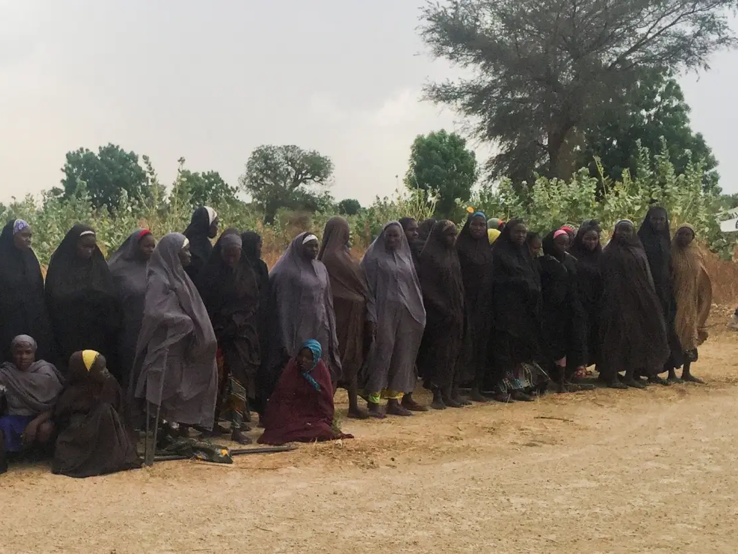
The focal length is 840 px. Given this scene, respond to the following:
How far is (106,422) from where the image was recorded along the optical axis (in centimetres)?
533

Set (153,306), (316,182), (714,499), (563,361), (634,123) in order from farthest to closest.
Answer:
(316,182) → (634,123) → (563,361) → (153,306) → (714,499)

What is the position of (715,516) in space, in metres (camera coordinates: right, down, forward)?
(1.83, 1.27, 4.51)

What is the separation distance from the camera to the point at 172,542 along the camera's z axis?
399 cm

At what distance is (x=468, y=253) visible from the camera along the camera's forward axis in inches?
310

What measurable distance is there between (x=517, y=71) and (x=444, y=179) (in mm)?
11210

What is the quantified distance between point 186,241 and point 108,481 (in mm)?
1739

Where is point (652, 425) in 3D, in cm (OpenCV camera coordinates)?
(232, 122, 696)

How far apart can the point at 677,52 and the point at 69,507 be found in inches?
895

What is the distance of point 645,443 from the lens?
20.6 ft

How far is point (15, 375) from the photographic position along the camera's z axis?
18.0 feet

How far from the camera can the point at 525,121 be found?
2361 centimetres

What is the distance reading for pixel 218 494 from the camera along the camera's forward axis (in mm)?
4847

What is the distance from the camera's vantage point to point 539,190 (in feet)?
53.8

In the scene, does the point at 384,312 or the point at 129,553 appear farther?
the point at 384,312

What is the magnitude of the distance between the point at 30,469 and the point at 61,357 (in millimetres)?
870

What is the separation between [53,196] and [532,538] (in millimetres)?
12493

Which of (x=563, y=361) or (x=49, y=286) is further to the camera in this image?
(x=563, y=361)

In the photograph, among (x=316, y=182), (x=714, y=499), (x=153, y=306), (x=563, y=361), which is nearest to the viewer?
(x=714, y=499)

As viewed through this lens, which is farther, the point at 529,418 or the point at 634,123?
the point at 634,123

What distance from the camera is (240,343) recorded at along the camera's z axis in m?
6.33

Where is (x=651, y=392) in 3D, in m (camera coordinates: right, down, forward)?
(2.80, 1.15, 8.43)

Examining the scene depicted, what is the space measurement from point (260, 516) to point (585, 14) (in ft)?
70.7
